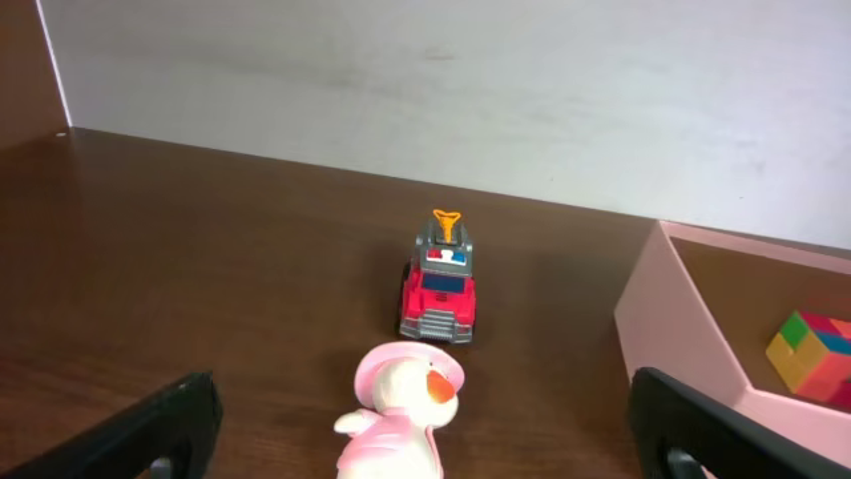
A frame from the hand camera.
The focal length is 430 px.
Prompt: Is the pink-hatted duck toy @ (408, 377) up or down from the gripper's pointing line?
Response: For pointing at the pink-hatted duck toy @ (408, 377), the required vertical shift in the gripper's own frame is down.

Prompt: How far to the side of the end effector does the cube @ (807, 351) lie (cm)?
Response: The lateral move that lines the hand up with the cube @ (807, 351) is 29.6 cm to the right.

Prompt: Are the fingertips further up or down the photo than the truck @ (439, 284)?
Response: In the photo, the fingertips appear further down.

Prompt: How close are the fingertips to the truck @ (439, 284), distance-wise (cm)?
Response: From the end effector fingertips to the truck @ (439, 284) it is 22.6 cm.

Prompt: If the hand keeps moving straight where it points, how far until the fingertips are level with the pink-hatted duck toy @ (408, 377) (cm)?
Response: Along the tool axis, the pink-hatted duck toy @ (408, 377) sits beyond the tool tip by 11.0 cm.

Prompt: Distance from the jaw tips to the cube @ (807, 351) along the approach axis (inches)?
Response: For the fingertips to be even with the cube @ (807, 351), the arm must advance 7.4 in.

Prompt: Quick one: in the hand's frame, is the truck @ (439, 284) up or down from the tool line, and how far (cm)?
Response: The gripper's vertical error to the truck @ (439, 284), expressed in its own frame, is 9.8 cm down.

